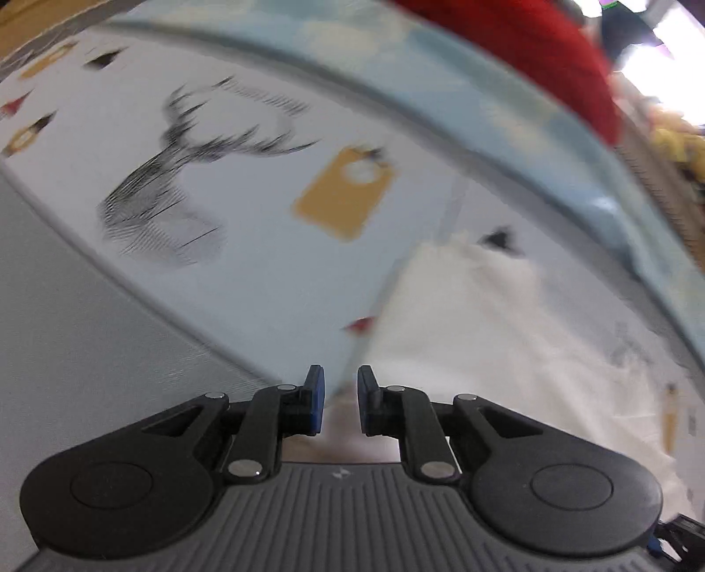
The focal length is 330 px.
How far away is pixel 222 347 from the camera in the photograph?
20.4cm

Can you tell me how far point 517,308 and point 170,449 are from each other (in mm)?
291

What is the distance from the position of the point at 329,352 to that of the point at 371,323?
4.0 cm

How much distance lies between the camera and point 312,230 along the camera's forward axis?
26.2cm

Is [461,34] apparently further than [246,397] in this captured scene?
Yes

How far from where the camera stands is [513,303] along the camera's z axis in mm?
269

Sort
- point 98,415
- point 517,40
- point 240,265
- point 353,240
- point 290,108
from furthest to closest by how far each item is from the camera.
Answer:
point 517,40 → point 290,108 → point 353,240 → point 240,265 → point 98,415

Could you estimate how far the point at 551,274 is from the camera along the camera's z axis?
0.332 metres

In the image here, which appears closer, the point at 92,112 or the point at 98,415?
the point at 98,415

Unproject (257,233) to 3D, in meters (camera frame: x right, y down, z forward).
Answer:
(-0.067, -0.048, 0.247)

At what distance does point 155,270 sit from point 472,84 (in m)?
0.529

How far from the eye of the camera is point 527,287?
27.7cm

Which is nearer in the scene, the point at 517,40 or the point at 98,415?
the point at 98,415

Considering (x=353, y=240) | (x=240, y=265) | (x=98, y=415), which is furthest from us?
(x=353, y=240)

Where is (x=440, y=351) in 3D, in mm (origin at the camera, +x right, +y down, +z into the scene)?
(71, 41, 231)

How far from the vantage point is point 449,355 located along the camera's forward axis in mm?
232

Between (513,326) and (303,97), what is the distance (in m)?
0.342

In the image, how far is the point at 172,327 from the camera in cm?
19.9

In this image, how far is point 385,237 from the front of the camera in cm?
28.0

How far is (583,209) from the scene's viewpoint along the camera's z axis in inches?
15.57

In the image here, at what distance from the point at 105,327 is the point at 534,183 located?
1.702 feet

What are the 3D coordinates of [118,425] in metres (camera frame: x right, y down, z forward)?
(-0.144, 0.083, 0.161)

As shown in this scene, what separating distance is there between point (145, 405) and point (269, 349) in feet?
0.307
